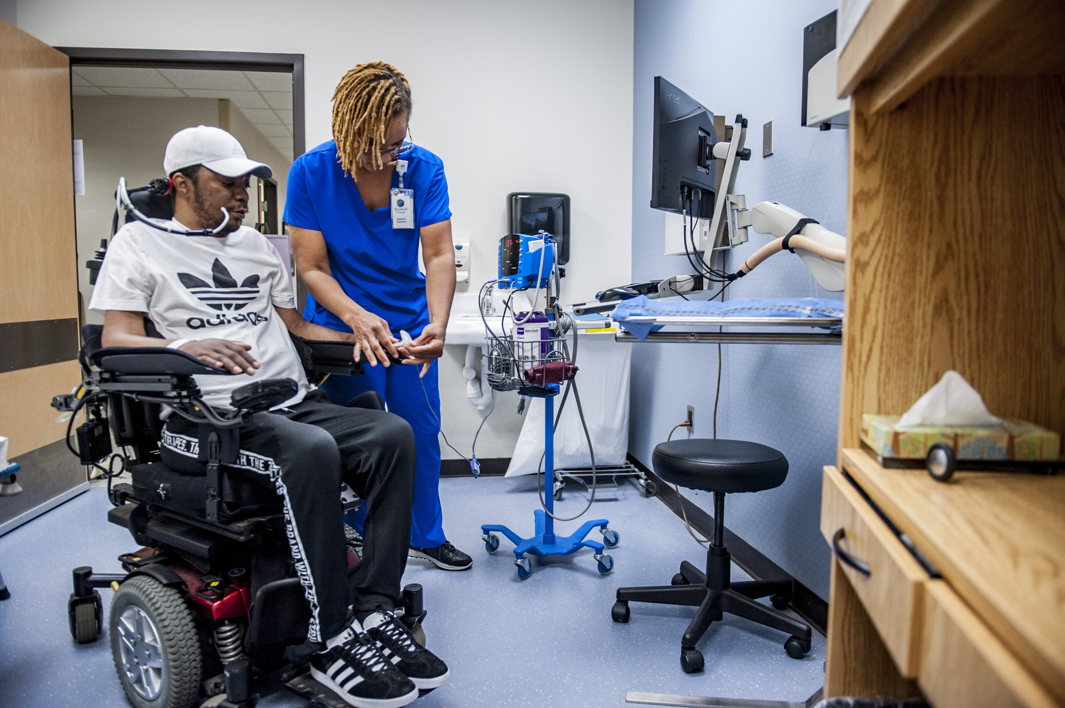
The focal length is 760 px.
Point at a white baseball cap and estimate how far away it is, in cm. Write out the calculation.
Pixel: (211, 154)
Endpoints: (166, 144), (273, 171)
Size in the image = √((273 − 166)² + (171 − 144)²) = 110 px
Actual size ≈ 28.3 cm
Distance from the camera = focal length × actual size ÷ size in the image = 760 × 28.3 ÷ 110 = 195.5 cm
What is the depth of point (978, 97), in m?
1.073
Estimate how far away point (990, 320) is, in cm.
108.4
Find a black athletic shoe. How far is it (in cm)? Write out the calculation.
Pixel: (361, 673)
Endpoints: (318, 652), (412, 699)
Size in the image = √((412 − 318)² + (699 − 652)²) = 105 px
Actual size ≈ 23.1 cm
Distance from the camera = focal length × actual size ÷ size in the image = 760 × 23.1 ÷ 105 = 167.2 cm
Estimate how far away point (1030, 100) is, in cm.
106.3
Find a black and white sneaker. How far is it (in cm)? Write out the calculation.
Pixel: (406, 650)
Endpoints: (369, 617), (442, 684)
Size in the image = √((442 − 369)² + (684 − 617)²) = 99 px
Actual size ≈ 22.9 cm
Distance from the camera = focal length × actual size ÷ size in the image = 760 × 22.9 ÷ 99 = 175.8 cm
